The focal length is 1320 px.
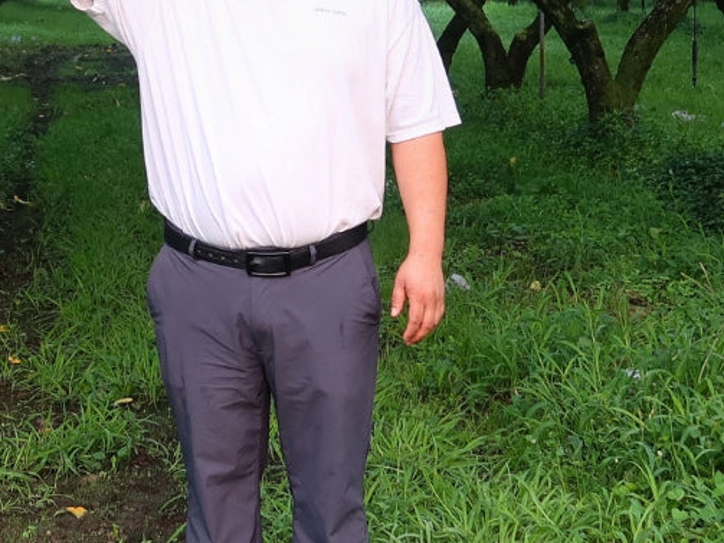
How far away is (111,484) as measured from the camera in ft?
13.4

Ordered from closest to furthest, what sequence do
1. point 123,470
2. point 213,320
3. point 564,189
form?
point 213,320, point 123,470, point 564,189

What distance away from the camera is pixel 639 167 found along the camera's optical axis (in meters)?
9.44

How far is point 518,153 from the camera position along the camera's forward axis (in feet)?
34.4

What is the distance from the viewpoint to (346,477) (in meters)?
2.56

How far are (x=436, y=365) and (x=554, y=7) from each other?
724 centimetres

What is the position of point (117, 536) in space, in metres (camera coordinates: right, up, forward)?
(-0.69, -0.74, 3.69)

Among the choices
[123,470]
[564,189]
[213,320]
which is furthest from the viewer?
[564,189]

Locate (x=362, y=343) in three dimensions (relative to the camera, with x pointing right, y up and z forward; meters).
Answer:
(0.00, -0.13, 2.51)

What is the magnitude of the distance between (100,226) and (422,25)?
17.1ft

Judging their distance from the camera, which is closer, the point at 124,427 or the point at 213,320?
the point at 213,320

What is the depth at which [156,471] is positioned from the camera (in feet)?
13.7

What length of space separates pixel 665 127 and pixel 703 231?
429 centimetres

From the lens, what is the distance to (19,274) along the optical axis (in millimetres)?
6746

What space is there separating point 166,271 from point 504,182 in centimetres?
677

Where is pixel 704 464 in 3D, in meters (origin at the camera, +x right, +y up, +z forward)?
(0.97, -0.55, 3.88)

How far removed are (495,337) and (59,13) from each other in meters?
39.6

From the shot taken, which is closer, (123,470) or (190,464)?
(190,464)

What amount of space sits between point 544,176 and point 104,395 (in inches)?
199

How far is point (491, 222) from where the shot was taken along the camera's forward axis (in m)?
7.60

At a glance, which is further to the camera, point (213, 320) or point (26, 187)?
point (26, 187)

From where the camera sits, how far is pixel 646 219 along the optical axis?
7558 mm

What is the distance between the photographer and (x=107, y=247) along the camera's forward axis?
6887 millimetres
